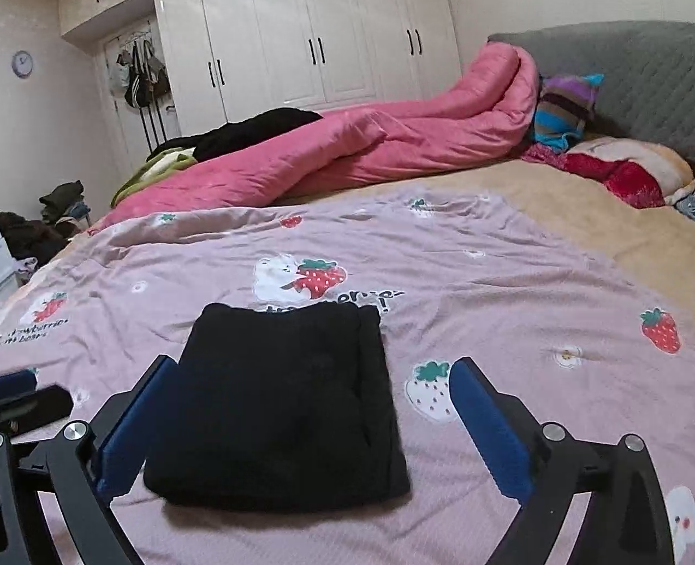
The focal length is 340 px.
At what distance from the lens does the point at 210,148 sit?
101.8 cm

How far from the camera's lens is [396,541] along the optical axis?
0.575 ft

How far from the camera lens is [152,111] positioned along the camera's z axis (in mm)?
2524

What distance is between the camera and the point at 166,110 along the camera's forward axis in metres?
2.536

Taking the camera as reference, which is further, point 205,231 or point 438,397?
point 205,231

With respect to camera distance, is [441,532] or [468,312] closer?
[441,532]

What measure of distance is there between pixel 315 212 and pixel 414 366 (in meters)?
0.510

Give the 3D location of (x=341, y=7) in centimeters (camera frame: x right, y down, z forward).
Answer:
(1.4, -211.5, 194.9)

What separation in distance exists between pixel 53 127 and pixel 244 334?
9.610ft

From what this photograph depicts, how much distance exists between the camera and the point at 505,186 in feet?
2.664

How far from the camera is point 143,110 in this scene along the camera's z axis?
250.8 centimetres

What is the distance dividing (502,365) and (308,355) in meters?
0.191

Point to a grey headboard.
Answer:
[672,89]

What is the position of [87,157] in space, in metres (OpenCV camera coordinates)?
(-2.338, -1.123, 2.205)

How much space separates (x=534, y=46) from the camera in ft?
3.807

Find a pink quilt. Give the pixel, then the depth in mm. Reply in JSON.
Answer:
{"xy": [372, 149], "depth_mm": 962}

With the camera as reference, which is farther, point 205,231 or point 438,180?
point 438,180

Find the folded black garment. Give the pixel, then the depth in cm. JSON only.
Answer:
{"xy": [285, 406], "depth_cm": 23.0}

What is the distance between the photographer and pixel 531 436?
7.0 cm

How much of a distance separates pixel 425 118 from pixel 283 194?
0.585 metres
